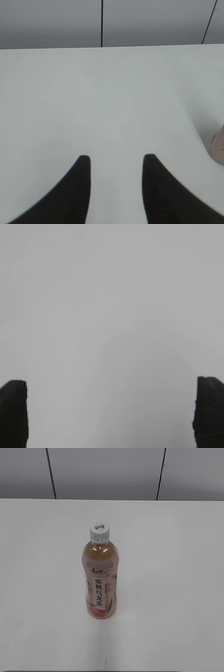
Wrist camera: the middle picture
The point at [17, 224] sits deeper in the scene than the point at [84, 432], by 19.8 cm.
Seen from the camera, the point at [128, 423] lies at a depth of 36.0 cm.
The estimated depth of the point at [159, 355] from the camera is 40.9 cm.
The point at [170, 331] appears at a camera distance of 43.0 cm.
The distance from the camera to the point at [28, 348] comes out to 41.4 cm.
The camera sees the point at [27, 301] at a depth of 45.8 cm.
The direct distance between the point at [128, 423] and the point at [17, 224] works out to 37.6 cm.
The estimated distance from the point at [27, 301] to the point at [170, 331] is 19.7 cm.
